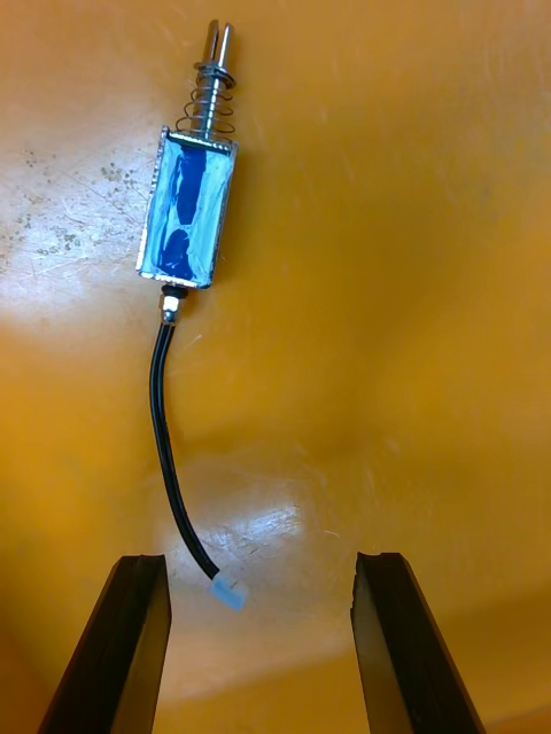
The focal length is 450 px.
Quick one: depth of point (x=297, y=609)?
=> The photo places point (x=297, y=609) at a depth of 5.5 inches.
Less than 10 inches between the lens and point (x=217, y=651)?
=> Yep.
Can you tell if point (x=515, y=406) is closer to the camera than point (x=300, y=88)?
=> Nope.
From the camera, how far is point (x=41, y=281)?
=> Point (x=41, y=281) has a depth from the camera of 4.2 inches.
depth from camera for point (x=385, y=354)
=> Relative to the camera, point (x=385, y=354) sits at a depth of 4.6 inches.
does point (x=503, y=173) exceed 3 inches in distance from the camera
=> Yep.
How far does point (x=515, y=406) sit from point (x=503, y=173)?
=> The distance of point (x=503, y=173) from point (x=515, y=406) is about 2.4 inches.
